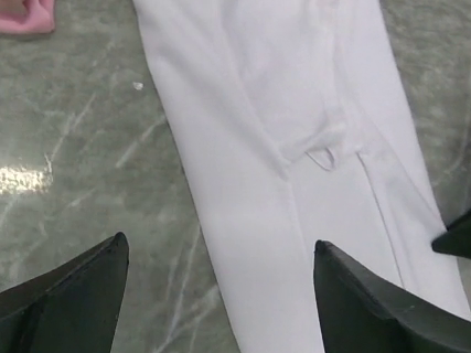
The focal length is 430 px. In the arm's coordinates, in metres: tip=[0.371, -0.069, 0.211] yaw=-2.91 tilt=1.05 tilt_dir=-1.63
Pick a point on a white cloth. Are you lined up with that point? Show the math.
White cloth: at (271, 61)
Going straight down, the gripper lands at: (116, 242)
Gap right in the picture ≈ 0.131 m
Gap up in the picture ≈ 0.165 m
Picture right, in the arm's axes = (cos(yaw), sin(yaw)) = (cos(-2.91), sin(-2.91)) = (-0.973, -0.230)
Picture up, in the arm's axes = (-sin(yaw), cos(yaw)) = (0.230, -0.973)
Move = gap right * picture right + gap up * picture up = 0.131 * (-0.973, -0.230) + 0.165 * (0.230, -0.973) = (-0.090, -0.191) m
Goal = tip + move = (0.371, -0.069) + (-0.090, -0.191) = (0.281, -0.260) m
Distance to move = sqrt((-0.090)^2 + (-0.191)^2) = 0.211 m
Lined up (within 0.02 m)? 0.211 >= 0.02, so no
